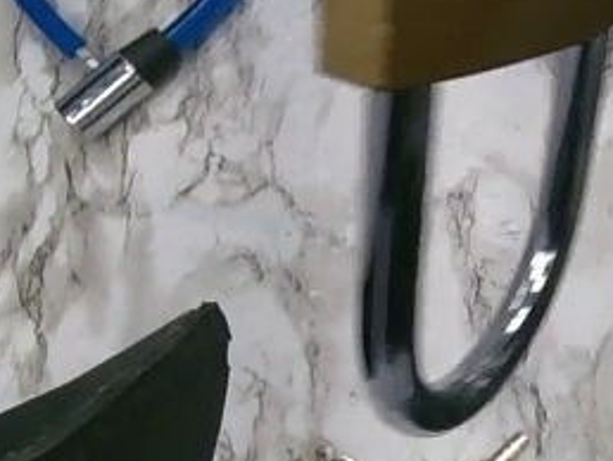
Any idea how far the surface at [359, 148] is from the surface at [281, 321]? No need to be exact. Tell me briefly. Looks like 9cm.
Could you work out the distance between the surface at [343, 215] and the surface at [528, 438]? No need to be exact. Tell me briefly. Best guess: 13cm.
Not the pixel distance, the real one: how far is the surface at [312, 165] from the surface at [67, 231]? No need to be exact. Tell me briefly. They're about 12cm apart.
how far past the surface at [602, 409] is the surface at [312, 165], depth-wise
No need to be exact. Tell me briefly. About 6cm further away.
